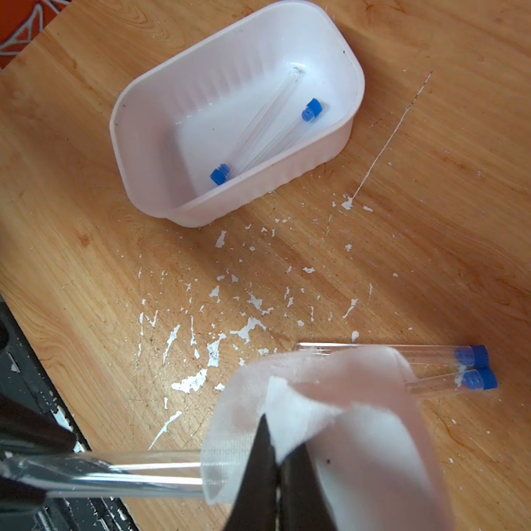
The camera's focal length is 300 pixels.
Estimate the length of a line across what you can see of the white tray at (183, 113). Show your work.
Actual size ≈ 24.7 cm
Edges: (121, 177), (353, 53)
Size in pixels = √((353 − 121)² + (177 − 53)²) = 263 px
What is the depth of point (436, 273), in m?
0.278
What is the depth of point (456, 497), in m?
0.233
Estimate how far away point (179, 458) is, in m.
0.135
